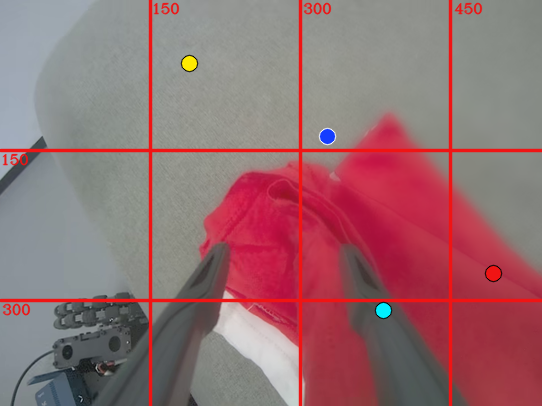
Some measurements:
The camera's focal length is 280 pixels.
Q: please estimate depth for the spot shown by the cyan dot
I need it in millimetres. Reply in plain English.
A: Roughly 74 mm.
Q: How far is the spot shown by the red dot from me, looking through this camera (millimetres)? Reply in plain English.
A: Maybe 134 mm.
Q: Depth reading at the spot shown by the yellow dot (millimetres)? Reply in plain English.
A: The depth is 303 mm.
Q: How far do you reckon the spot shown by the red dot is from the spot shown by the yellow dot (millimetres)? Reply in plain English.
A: The distance is about 317 mm.
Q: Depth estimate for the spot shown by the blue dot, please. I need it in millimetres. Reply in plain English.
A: Close to 214 mm.
